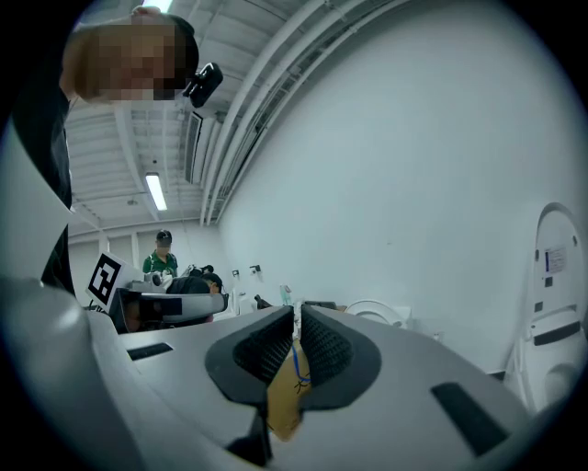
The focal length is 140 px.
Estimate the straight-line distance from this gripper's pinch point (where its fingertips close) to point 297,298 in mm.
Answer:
1444

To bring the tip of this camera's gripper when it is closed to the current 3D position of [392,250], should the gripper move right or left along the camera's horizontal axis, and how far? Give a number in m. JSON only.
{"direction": "right", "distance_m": 0.558}

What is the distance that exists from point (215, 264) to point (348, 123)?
3921mm

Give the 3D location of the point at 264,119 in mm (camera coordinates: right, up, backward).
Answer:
(-369, 1366, -1354)

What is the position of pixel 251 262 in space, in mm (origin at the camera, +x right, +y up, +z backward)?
(-717, -452, -2192)

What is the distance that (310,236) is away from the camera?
1167 millimetres

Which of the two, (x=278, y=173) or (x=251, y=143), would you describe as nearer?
(x=278, y=173)

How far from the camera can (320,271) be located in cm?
113.5

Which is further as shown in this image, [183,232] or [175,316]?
[183,232]

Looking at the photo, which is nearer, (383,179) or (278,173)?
(383,179)

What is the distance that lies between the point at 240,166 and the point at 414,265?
238.0cm

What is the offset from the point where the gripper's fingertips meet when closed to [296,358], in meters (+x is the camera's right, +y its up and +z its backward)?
(0.012, -0.588, -0.480)

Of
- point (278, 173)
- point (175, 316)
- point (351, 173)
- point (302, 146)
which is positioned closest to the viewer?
point (175, 316)

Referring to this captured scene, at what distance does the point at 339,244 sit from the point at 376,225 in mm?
291

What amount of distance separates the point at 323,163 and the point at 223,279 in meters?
3.593

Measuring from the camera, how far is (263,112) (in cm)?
121.8

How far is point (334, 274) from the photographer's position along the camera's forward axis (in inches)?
40.25

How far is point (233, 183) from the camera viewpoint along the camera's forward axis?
2245mm

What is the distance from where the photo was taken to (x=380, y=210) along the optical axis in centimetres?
72.8

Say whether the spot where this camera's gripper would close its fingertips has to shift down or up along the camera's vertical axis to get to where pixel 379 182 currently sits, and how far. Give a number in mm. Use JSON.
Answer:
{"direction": "up", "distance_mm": 354}

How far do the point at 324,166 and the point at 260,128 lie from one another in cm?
110.5

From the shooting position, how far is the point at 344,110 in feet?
2.525

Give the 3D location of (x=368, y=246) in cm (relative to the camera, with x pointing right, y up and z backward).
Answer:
(45.4, -7.0, -80.6)

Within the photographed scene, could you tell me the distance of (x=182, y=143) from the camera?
4.576ft

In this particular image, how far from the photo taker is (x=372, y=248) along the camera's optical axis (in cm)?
78.9

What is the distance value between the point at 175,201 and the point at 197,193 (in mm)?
628

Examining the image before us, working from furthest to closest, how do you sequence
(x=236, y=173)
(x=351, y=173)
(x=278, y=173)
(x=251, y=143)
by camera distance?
(x=236, y=173)
(x=251, y=143)
(x=278, y=173)
(x=351, y=173)
